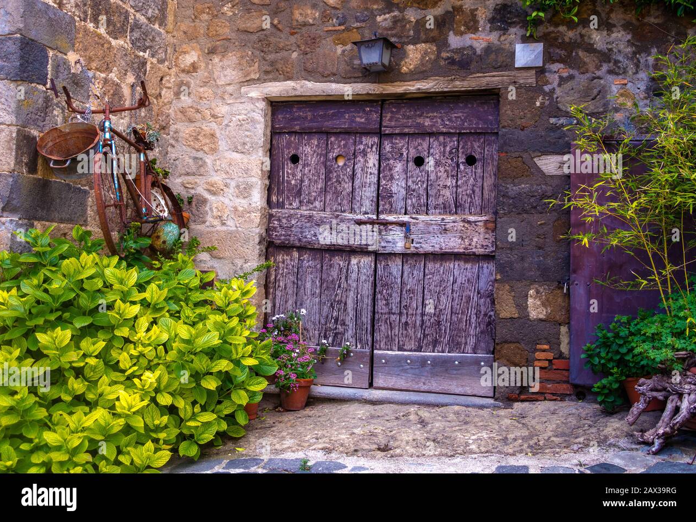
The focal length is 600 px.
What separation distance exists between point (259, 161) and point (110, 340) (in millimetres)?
1848

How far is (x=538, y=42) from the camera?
12.8 ft

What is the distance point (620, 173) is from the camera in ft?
11.8

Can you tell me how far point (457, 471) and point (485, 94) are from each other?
2.50 meters

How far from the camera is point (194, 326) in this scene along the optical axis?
3.37 m

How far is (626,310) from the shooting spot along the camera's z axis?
372 cm

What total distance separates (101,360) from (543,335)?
266 centimetres

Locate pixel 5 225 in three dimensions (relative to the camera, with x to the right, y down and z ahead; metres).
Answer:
(-1.92, -0.20, 3.35)

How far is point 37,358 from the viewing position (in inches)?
119

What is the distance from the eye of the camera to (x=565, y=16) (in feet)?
12.6

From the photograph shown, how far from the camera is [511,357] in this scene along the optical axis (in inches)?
155

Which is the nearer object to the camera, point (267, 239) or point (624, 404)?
point (624, 404)

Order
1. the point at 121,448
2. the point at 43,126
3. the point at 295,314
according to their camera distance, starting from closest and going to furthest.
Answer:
1. the point at 121,448
2. the point at 43,126
3. the point at 295,314

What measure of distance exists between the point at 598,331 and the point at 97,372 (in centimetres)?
284

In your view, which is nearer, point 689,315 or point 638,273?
point 689,315

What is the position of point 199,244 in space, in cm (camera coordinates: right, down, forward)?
(-110, -12, 442)

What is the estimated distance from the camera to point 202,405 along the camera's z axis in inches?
125

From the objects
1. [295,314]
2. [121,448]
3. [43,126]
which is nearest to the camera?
[121,448]

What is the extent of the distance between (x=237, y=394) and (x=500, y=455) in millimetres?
1432

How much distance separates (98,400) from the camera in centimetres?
279

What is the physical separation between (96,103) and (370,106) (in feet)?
6.11

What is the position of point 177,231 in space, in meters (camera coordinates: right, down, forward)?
(-1.18, -0.21, 4.13)

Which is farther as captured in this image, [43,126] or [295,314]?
[295,314]
